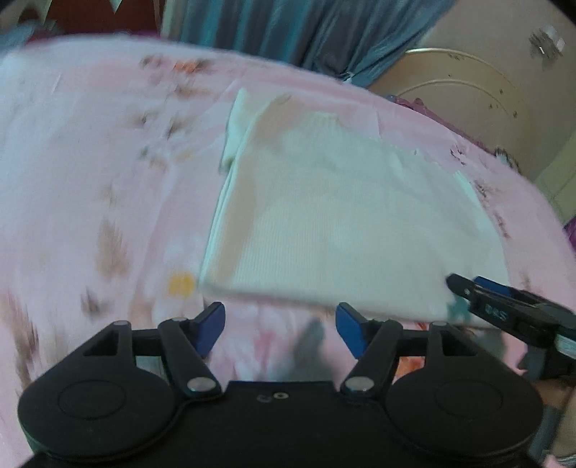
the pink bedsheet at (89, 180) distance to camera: 17.8 centimeters
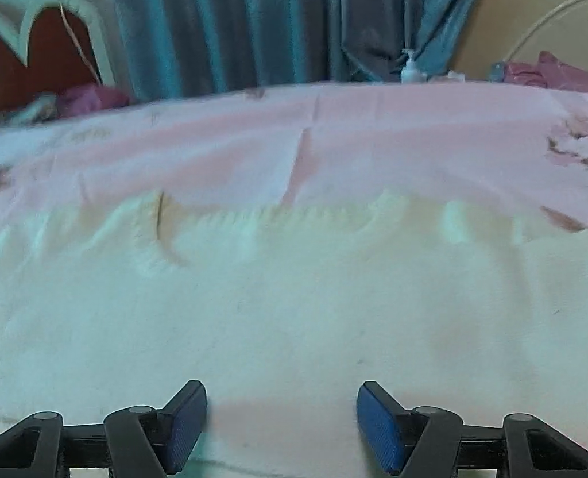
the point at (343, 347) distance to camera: 17.9 centimeters
